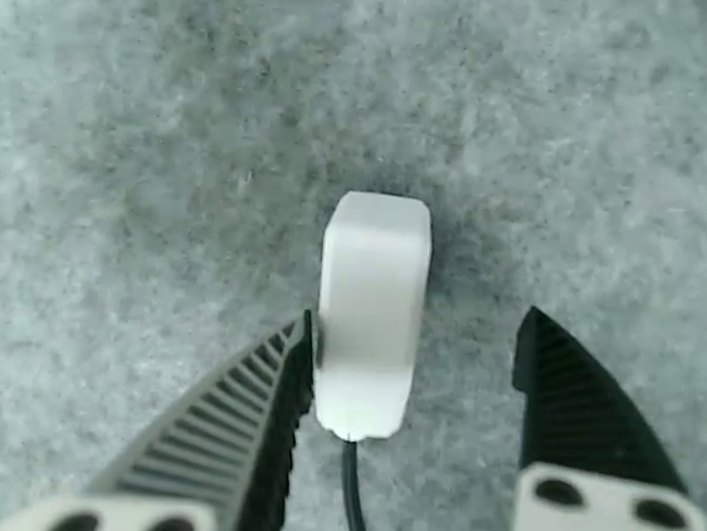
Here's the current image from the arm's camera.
Could you tell me the width of the white corded block at <378, 242>? No need to be exact. About 21 millimeters
how long is the white corded block at <378, 242> actually, not in the image
No need to be exact. About 54 millimeters
